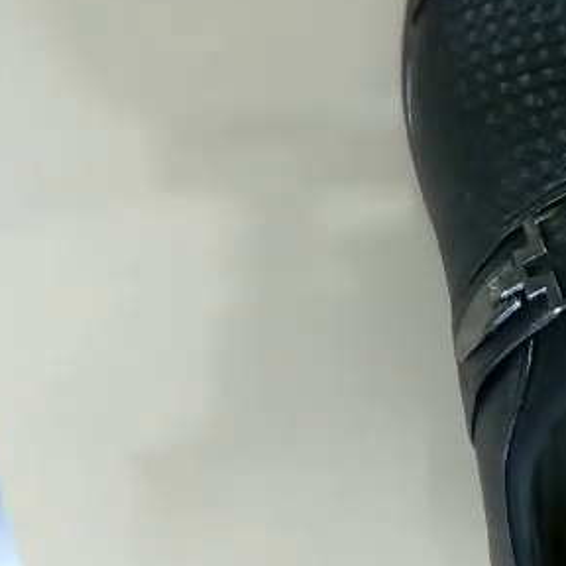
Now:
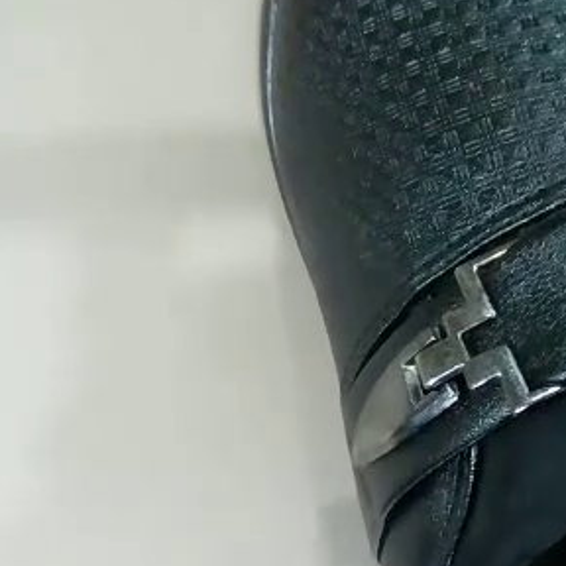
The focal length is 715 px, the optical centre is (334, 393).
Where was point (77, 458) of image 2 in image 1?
[252, 363]
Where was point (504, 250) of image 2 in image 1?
[555, 211]
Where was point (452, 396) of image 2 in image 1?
[517, 303]
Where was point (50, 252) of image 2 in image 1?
[242, 206]
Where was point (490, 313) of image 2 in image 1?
[543, 251]
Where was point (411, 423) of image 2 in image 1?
[492, 324]
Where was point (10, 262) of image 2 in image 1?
[211, 212]
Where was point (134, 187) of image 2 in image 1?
[307, 161]
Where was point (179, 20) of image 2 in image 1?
[342, 39]
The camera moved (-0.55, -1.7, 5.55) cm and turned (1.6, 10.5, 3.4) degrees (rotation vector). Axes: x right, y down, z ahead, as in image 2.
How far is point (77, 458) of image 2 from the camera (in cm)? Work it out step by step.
In image 1: (252, 363)
Lens distortion: too large to triangulate
Depth: about 17.0 cm
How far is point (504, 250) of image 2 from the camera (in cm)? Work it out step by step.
In image 1: (555, 211)
Lens distortion: too large to triangulate
Depth: about 9.7 cm
